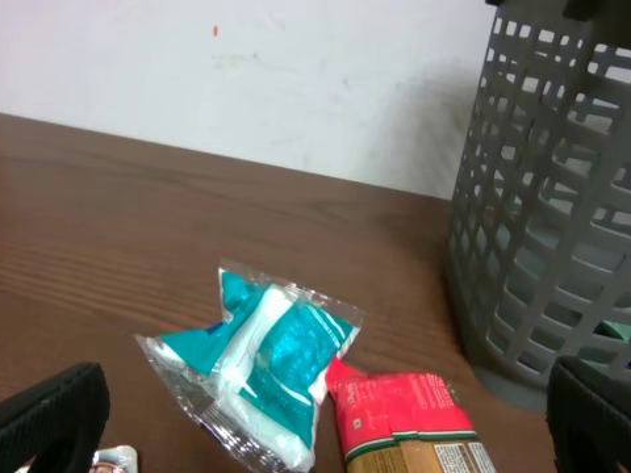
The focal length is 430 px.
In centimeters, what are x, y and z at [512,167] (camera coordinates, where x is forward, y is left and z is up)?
(28.2, -12.9, 4.5)

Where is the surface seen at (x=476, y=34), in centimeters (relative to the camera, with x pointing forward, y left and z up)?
(50.4, -19.0, 23.8)

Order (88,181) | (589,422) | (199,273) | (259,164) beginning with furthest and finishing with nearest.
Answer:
(259,164) > (88,181) > (199,273) > (589,422)

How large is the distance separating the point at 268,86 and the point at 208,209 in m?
0.195

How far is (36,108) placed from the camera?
618 mm

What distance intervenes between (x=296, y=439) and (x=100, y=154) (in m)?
0.488

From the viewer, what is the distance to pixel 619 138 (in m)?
0.196

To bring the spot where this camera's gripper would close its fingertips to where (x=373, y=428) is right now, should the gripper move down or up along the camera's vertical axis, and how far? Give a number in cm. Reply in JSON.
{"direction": "down", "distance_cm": 7.6}

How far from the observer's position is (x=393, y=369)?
32.5 cm

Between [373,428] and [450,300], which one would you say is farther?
[450,300]

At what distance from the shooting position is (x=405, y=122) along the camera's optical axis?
22.31 inches

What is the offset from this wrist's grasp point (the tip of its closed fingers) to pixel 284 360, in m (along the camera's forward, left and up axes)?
(0.171, 0.017, -0.044)

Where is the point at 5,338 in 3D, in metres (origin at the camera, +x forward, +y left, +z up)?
(0.289, 0.214, -0.070)

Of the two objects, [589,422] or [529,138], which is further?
[529,138]

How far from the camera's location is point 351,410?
25.8 cm

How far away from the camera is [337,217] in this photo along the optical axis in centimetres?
51.6

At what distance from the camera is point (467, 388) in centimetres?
32.2

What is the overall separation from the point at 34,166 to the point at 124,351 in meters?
0.331

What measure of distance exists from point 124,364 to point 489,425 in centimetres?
25.5

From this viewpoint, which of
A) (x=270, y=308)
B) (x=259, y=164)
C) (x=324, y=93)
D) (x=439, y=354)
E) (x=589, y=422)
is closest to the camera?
(x=589, y=422)

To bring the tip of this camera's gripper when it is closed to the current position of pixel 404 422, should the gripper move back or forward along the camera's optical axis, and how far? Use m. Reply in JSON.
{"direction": "forward", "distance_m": 0.150}

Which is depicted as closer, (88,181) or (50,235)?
(50,235)

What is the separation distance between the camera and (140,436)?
0.246 metres

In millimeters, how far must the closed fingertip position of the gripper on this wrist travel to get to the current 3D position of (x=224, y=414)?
140

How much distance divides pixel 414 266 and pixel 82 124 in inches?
20.42

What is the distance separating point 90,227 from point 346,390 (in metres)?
0.303

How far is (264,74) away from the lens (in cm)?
55.6
